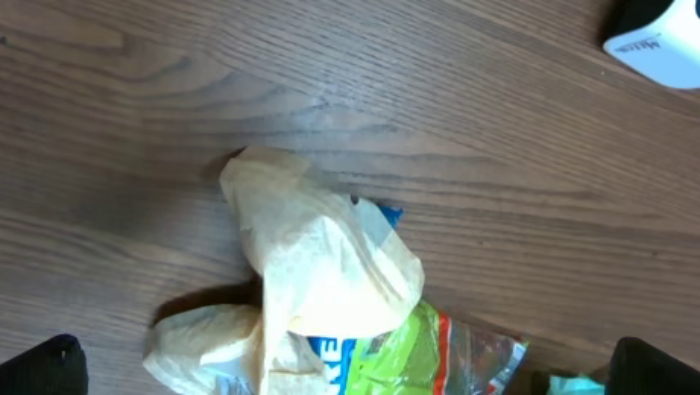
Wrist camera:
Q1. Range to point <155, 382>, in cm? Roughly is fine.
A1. 34 cm

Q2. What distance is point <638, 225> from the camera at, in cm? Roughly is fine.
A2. 42 cm

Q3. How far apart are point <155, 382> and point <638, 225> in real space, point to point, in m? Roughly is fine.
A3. 0.40 m

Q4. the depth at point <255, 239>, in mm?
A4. 276 mm

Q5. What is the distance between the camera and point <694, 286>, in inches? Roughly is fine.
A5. 18 in

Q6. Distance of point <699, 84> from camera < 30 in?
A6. Yes

